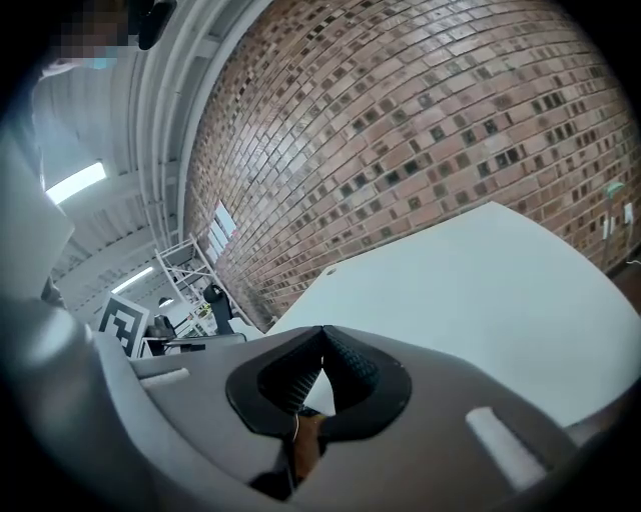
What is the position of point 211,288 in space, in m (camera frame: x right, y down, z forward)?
(-1.011, 0.327, 1.181)

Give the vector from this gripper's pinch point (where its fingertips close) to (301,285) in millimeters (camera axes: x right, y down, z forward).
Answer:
(-139, 179, 939)

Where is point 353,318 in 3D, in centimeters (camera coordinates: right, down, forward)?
(7.2, 15.6, 33.8)

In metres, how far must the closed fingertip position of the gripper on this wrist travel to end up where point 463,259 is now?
0.352

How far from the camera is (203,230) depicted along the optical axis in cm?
162.0

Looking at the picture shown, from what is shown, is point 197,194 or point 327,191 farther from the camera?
point 197,194

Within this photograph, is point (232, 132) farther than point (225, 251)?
No

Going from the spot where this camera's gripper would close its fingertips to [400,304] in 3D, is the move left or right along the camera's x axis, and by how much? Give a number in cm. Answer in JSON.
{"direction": "right", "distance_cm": 16.8}

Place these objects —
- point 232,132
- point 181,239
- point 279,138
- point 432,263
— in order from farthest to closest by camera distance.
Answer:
point 181,239
point 232,132
point 279,138
point 432,263

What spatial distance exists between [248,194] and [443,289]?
1086 millimetres

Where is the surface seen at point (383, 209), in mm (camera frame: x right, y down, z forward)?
(242, -173, 569)

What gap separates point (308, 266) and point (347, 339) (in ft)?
2.777

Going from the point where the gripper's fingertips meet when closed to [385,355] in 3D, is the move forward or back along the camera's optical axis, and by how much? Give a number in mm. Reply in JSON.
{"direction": "back", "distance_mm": 42}

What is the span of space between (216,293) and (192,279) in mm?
1742

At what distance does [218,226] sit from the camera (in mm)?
1334

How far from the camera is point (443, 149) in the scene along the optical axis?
36.6 cm

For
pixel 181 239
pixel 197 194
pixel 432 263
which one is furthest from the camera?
pixel 181 239

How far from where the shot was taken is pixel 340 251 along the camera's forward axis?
2.499 feet

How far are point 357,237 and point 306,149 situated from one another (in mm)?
463

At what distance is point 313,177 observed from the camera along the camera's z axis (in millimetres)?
650

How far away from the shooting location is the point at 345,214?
0.659 meters

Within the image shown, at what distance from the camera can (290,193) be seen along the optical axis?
0.749 meters

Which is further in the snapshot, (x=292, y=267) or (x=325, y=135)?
(x=292, y=267)

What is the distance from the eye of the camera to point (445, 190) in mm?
423

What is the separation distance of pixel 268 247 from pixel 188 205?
1694mm

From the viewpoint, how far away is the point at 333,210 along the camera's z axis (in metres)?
0.679

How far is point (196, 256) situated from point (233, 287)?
1401 mm
